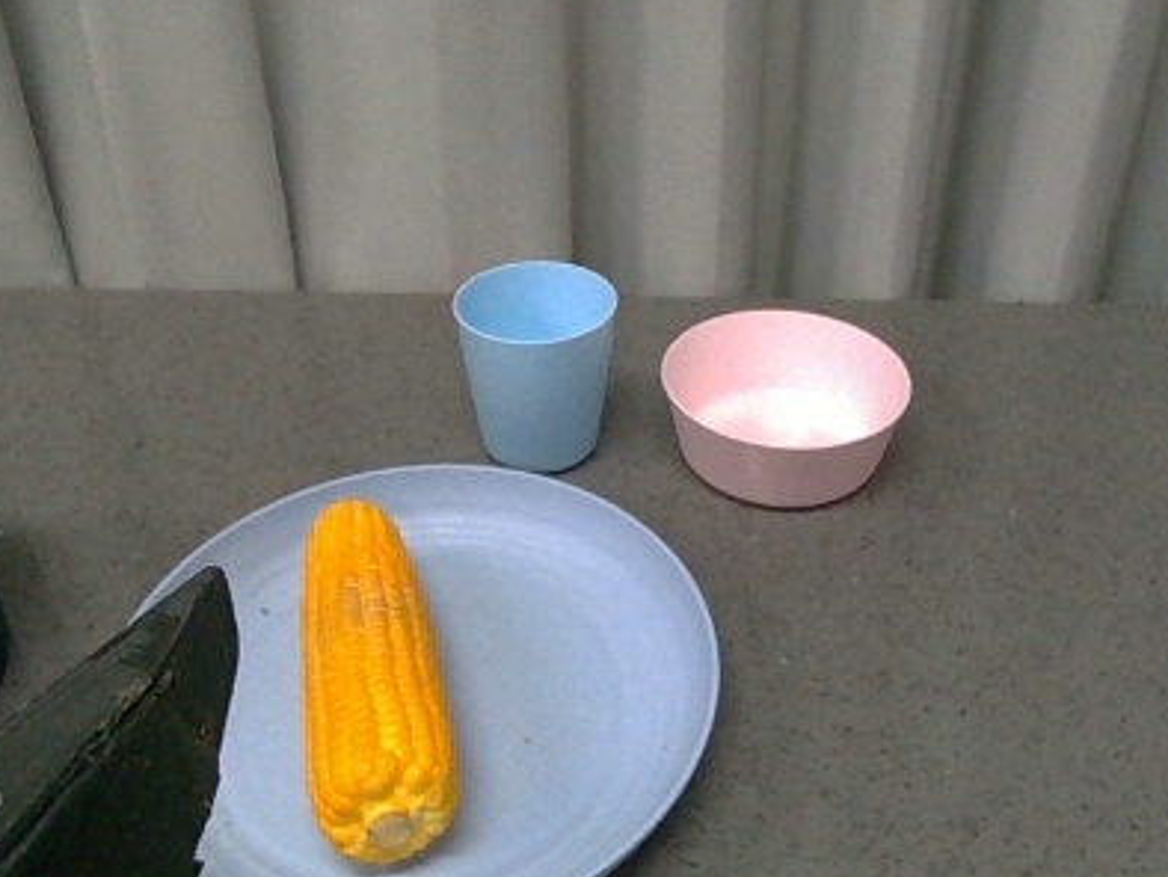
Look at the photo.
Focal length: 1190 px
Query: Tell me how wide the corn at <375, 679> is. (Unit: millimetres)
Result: 47 millimetres.
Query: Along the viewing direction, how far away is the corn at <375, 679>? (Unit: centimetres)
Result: 39.5 centimetres.
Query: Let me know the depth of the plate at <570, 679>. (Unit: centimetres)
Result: 45.4 centimetres.
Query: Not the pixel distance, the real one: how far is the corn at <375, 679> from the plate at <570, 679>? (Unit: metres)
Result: 0.089 metres.
